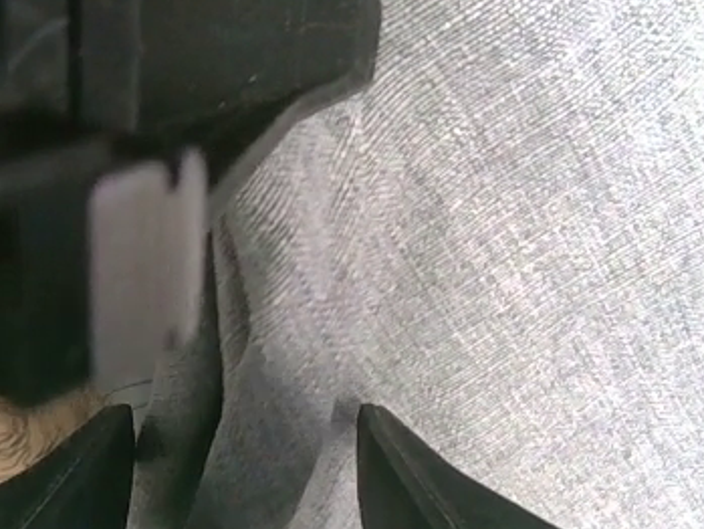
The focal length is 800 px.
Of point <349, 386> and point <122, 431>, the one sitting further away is point <349, 386>.
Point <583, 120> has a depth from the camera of 14.7 cm.
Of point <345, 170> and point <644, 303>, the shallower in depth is point <345, 170>.
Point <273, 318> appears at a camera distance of 14.4 cm.
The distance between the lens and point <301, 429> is 15.2 cm.
